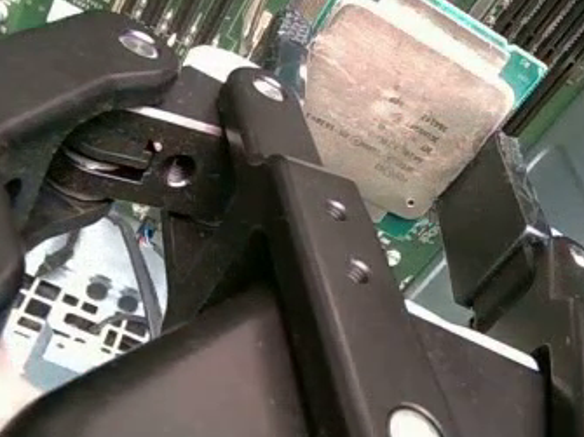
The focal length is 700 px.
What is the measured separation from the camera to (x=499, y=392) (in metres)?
0.086

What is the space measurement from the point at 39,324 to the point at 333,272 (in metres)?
0.290

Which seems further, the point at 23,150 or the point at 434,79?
the point at 434,79

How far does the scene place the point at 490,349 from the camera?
9.3 cm

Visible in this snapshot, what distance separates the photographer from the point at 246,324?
77 mm

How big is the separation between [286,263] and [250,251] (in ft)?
0.041

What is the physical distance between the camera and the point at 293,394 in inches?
2.83

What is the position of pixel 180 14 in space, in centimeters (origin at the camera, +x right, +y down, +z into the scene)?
(-4.1, -7.6, 26.1)

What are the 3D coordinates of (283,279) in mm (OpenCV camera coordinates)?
(-1, 7, 82)

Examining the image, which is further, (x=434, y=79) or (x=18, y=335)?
(x=18, y=335)

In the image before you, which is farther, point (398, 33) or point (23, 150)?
point (398, 33)

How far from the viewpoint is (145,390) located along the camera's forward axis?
2.53 inches

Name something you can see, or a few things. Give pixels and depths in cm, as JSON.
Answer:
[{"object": "cpu", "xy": [407, 110], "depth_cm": 14.5}]

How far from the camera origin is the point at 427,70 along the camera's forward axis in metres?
0.140

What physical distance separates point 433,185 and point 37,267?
0.825 feet

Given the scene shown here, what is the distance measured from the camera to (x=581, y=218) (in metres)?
0.239

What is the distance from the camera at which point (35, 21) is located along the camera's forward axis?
0.887ft

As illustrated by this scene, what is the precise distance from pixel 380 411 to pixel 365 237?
0.091 feet
